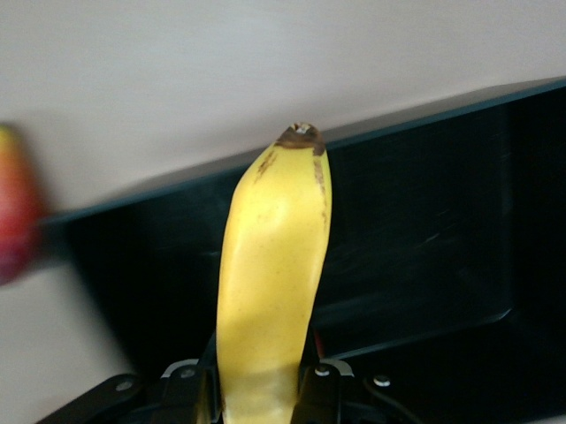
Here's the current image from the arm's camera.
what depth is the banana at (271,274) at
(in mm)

110 mm

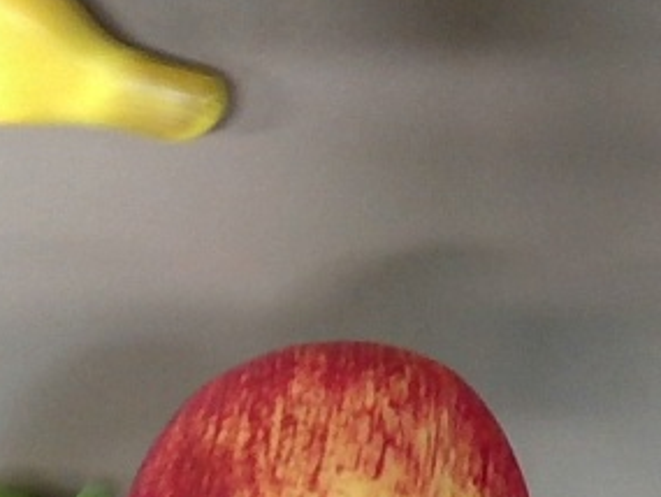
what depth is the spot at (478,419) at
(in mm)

150 mm

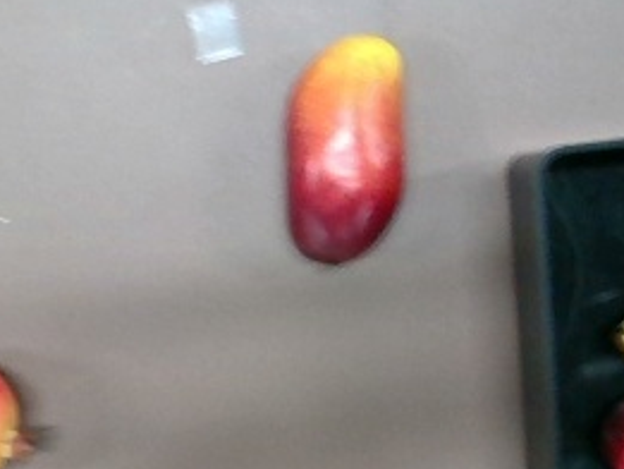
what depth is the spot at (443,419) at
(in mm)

560 mm

